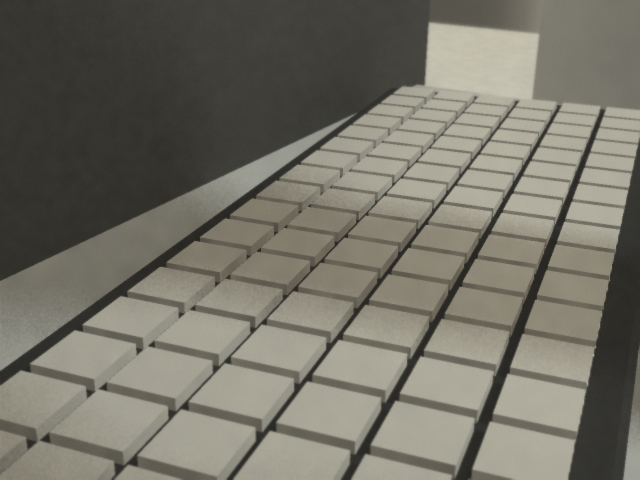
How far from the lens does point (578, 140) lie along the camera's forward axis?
0.353 metres

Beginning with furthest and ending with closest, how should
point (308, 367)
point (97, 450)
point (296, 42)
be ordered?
point (296, 42)
point (308, 367)
point (97, 450)

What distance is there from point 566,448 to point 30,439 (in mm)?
101

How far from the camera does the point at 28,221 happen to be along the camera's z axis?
272 mm

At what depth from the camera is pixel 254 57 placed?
1.187ft

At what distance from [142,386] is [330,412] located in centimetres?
3.9

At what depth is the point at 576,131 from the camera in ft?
1.199

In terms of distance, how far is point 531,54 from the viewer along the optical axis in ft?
13.918

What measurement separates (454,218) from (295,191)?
54 millimetres

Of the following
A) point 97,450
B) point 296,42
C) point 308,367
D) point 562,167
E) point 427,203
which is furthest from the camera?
point 296,42

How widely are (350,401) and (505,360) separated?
0.042 m

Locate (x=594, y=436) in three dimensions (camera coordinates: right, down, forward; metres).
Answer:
(0.053, 0.038, 0.175)

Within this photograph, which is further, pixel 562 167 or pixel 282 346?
pixel 562 167

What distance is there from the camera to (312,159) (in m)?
0.325

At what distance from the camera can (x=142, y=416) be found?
17.4 centimetres

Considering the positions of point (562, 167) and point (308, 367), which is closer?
point (308, 367)

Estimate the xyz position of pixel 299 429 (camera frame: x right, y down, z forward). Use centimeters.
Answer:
(-0.4, 3.6, 17.1)

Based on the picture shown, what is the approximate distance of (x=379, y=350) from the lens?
0.199m

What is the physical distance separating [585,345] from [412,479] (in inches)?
2.67

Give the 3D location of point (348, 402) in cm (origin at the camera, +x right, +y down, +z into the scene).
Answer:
(0.6, 3.2, 17.9)

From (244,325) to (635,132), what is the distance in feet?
0.732

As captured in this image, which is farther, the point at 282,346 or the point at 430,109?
the point at 430,109

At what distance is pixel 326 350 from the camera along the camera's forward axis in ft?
0.670
